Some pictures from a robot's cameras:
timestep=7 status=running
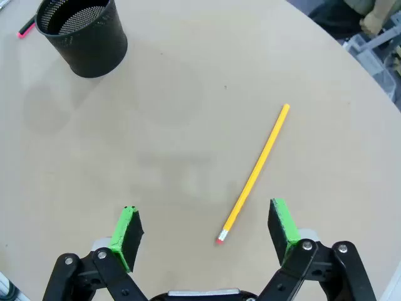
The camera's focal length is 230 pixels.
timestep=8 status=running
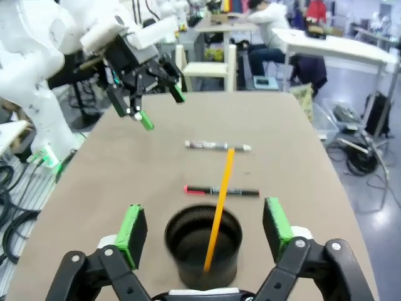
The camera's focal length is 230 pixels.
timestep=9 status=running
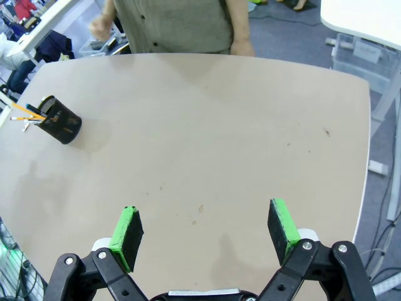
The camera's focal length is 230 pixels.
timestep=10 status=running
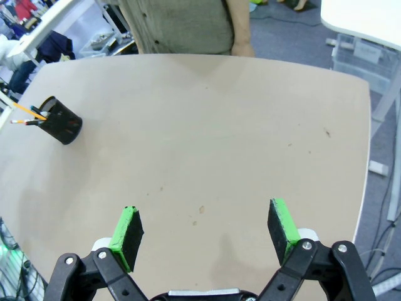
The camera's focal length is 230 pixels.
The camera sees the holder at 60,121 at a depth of 447 mm.
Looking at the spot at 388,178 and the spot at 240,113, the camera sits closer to the spot at 240,113.
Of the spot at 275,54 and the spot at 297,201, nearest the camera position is the spot at 297,201.
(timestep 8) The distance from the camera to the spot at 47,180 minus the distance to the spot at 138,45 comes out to 357 mm.
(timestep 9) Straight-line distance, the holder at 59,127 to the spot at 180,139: 300 mm.
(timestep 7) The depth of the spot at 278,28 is 283 mm.
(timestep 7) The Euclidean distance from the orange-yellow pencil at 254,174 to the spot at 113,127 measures 169 mm.
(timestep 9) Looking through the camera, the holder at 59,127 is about 451 mm away.
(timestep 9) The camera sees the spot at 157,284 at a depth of 300 mm.
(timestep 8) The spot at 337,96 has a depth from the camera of 2466 mm.
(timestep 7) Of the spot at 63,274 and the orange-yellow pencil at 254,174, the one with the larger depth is the orange-yellow pencil at 254,174.
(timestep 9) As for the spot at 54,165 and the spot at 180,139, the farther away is the spot at 54,165.
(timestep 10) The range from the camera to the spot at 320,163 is 305 mm.
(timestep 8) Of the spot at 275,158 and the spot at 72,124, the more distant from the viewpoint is the spot at 72,124.
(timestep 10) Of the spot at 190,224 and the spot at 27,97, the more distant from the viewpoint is the spot at 27,97.
